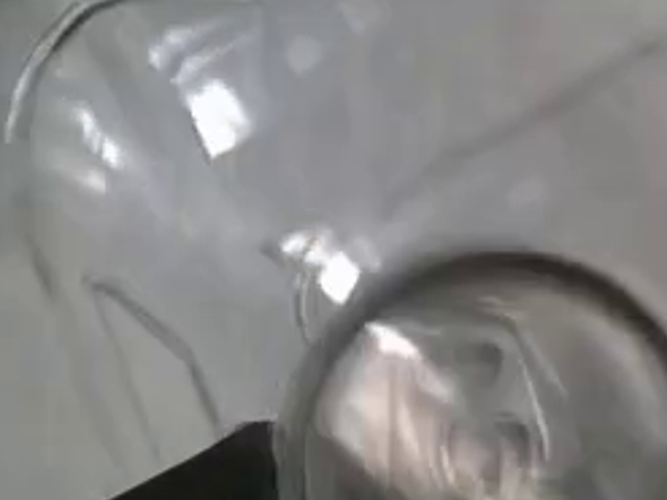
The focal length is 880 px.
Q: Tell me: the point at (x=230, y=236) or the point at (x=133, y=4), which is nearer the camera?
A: point at (x=230, y=236)
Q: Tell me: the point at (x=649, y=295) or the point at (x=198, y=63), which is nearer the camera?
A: point at (x=649, y=295)
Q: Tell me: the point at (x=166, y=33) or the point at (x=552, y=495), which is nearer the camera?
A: point at (x=552, y=495)
